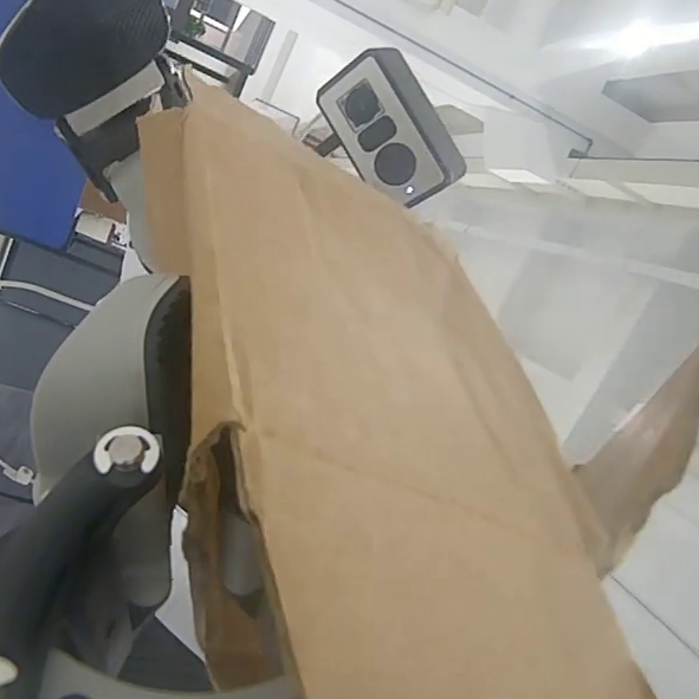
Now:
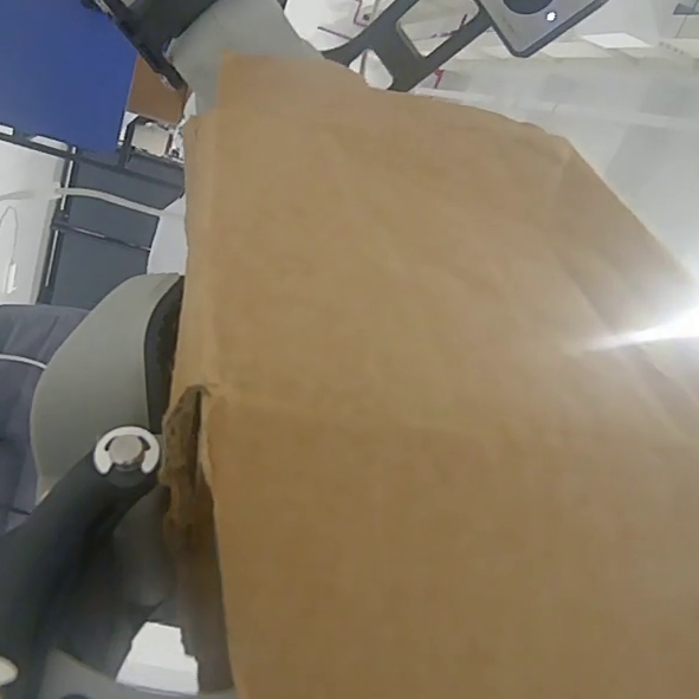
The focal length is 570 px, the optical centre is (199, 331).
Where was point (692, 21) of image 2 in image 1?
[584, 164]
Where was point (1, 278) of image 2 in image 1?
out of view
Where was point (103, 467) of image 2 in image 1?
on the gripper
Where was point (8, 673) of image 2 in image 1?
on the gripper
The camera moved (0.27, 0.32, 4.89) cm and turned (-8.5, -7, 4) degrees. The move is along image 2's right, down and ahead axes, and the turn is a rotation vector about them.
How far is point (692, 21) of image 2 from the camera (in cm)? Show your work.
In image 1: (584, 164)
Lens distortion: too large to triangulate
Depth by eye ≈ 434.5 cm
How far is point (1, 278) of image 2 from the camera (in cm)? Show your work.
In image 1: out of view, so can't triangulate
Depth by eye ≈ 359.2 cm
